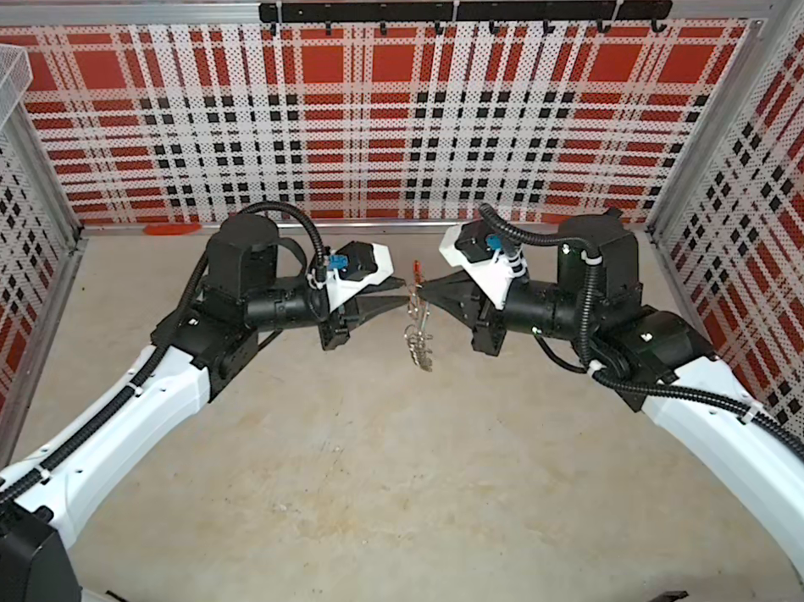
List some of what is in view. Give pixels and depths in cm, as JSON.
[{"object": "black hook rail", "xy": [439, 13], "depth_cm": 91.1}]
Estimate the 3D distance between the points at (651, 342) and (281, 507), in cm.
56.4
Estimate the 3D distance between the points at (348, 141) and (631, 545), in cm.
79.5
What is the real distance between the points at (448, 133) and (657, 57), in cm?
35.6
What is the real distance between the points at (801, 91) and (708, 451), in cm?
69.2
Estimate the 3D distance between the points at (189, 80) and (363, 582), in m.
0.823
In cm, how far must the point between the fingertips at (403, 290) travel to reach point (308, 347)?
12.5
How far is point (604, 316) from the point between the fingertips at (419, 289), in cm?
20.9
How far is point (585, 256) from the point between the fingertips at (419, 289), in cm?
20.9
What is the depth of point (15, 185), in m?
1.105
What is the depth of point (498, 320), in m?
0.639
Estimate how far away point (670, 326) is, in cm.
54.3
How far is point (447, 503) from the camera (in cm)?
88.8
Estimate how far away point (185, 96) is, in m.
1.068
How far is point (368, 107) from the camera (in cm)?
109.9
